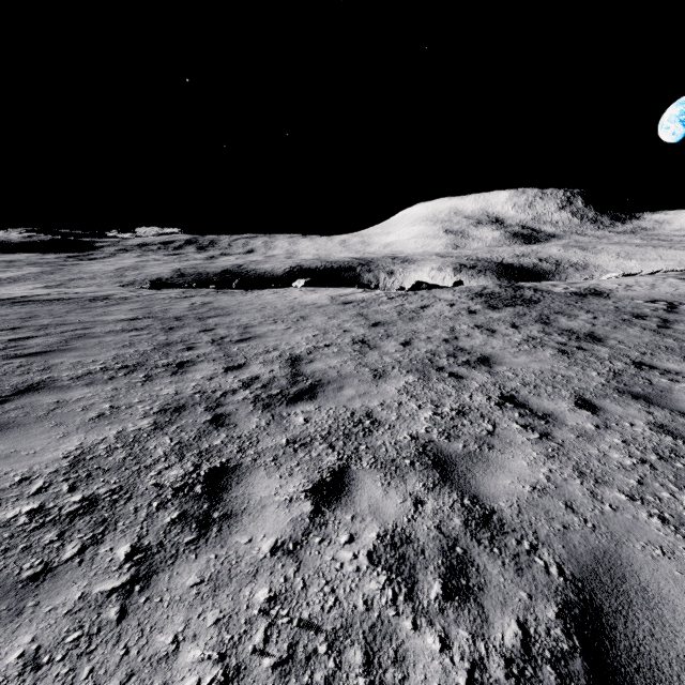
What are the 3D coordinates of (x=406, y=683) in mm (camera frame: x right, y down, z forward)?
(297, 1590, 1598)

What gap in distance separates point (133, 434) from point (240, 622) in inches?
109

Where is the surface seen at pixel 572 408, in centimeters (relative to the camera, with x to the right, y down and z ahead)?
(323, 93, 482)

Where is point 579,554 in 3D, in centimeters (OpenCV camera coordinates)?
(163, 146, 235)

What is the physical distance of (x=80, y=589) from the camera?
204 cm

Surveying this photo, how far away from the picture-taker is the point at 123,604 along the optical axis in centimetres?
195

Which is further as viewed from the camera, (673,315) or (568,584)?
(673,315)

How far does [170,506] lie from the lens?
2758mm

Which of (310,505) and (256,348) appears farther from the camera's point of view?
(256,348)

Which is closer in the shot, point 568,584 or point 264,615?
point 264,615

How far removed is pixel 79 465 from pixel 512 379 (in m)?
6.16

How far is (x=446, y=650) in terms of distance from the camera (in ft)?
5.71

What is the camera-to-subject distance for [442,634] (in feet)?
5.97

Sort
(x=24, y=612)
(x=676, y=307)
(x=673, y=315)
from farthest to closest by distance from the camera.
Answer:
(x=676, y=307)
(x=673, y=315)
(x=24, y=612)

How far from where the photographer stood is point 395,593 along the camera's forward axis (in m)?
2.04

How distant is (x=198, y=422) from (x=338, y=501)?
2.27 m

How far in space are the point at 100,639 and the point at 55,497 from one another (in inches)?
61.2

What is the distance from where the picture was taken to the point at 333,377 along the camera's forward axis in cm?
606

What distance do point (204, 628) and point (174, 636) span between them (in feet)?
0.48

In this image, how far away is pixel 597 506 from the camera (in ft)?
9.29

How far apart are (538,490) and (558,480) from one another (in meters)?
0.32

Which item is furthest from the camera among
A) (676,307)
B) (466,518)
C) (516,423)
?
(676,307)

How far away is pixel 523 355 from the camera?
301 inches
